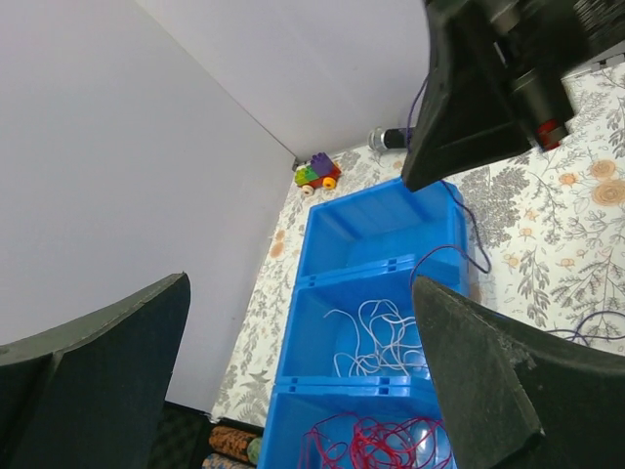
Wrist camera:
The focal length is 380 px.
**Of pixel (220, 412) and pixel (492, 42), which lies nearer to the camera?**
pixel (492, 42)

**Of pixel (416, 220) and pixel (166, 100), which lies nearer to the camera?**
pixel (416, 220)

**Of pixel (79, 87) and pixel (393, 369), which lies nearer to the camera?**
pixel (393, 369)

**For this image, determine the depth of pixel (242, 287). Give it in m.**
~0.86 m

